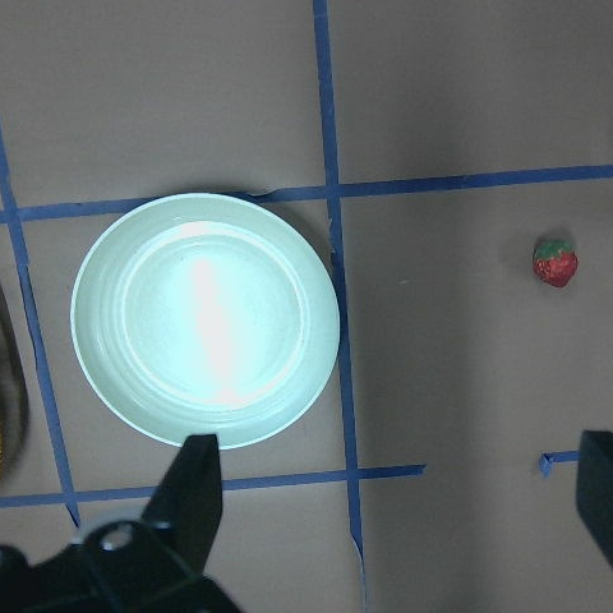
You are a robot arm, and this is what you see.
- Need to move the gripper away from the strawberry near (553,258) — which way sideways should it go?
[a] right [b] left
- b
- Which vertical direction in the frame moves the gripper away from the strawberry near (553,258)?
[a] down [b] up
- a
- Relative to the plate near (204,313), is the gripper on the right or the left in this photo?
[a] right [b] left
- a
